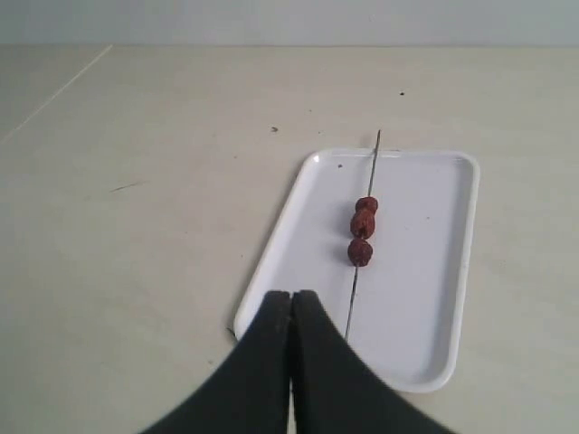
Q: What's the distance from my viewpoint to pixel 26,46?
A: Roughly 108.6cm from the viewpoint.
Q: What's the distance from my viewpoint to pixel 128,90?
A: Roughly 79.2cm from the viewpoint.
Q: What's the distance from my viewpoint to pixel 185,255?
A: Roughly 49.9cm from the viewpoint.
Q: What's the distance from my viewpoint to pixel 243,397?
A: Roughly 7.0cm from the viewpoint.
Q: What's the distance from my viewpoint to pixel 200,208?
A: Roughly 54.2cm from the viewpoint.
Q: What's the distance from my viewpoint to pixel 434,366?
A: Roughly 34.8cm from the viewpoint.
